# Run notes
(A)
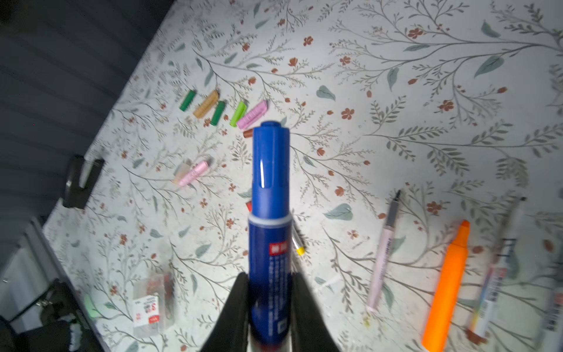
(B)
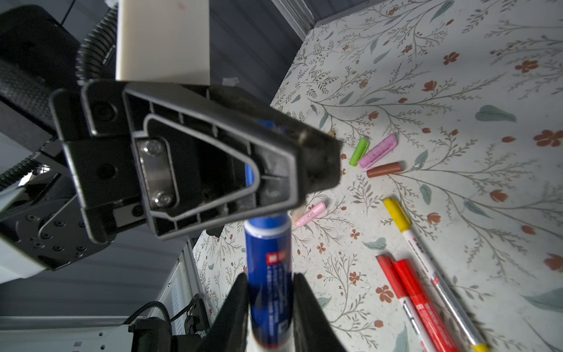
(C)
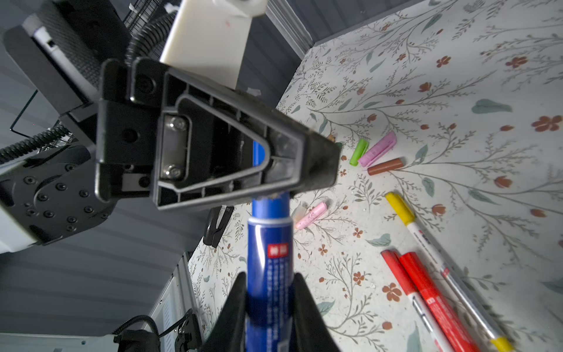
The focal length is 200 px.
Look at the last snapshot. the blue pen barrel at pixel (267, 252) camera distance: 7.1 centimetres
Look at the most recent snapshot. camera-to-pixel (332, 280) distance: 25.2 centimetres
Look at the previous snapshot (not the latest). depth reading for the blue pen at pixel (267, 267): 7.2 centimetres
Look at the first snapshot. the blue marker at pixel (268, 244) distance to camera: 7.4 centimetres
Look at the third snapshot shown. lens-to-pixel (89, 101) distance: 14.5 centimetres
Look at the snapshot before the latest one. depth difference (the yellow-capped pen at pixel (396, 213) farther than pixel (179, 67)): 12.7 centimetres
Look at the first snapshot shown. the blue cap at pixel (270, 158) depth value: 7.2 centimetres
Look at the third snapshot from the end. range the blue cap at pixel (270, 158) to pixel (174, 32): 53.8 centimetres
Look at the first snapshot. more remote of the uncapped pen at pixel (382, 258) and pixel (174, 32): Pixel (174, 32)
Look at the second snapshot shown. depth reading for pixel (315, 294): 27.3 centimetres
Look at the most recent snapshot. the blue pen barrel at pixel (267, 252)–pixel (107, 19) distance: 18.1 centimetres
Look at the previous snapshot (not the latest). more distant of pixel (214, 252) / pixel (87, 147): Pixel (214, 252)
